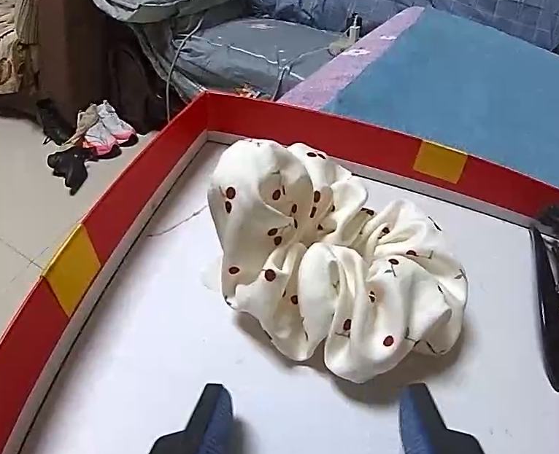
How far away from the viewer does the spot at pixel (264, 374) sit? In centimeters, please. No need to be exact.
13

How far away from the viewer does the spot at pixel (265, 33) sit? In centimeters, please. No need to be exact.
144

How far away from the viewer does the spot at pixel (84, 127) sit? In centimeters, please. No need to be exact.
158

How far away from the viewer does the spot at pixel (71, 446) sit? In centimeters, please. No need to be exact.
11

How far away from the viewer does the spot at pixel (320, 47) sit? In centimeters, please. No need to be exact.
138

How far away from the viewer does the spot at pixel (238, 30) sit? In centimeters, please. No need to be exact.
146

